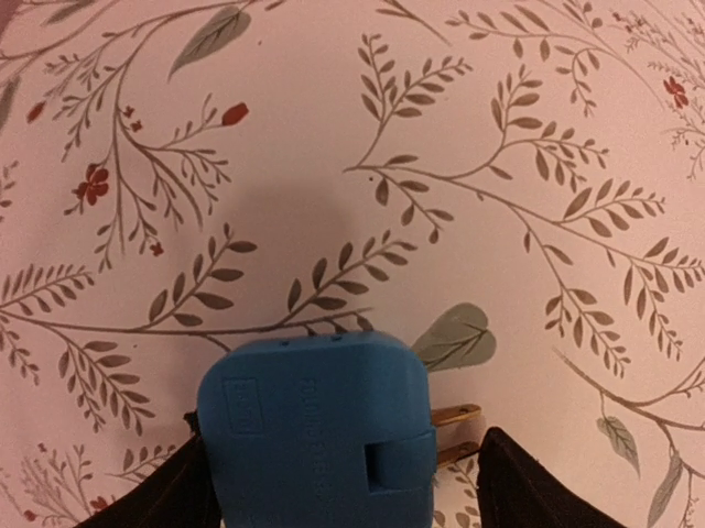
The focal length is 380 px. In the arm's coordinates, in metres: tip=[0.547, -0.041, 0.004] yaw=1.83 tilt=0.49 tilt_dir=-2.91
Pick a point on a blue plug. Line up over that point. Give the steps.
Blue plug: at (314, 429)
Spot straight below the gripper: (349, 453)
Offset right in the picture ≈ -0.009 m
Offset up in the picture ≈ 0.015 m
Picture right, in the arm's axes = (cos(yaw), sin(yaw)) = (cos(1.83), sin(1.83)) = (-0.256, 0.967)
Picture up, in the arm's axes = (-sin(yaw), cos(yaw)) = (-0.967, -0.256)
Move = offset right × picture right + offset up × picture up = -0.009 × (-0.256, 0.967) + 0.015 × (-0.967, -0.256) = (-0.012, -0.013) m
Goal = tip + move = (0.547, -0.041) + (-0.012, -0.013) = (0.535, -0.054) m
Distance to move = √((-0.012)² + (-0.013)²) = 0.018 m
Lined up before the move (within 0.02 m)? 0.018 < 0.02, so yes
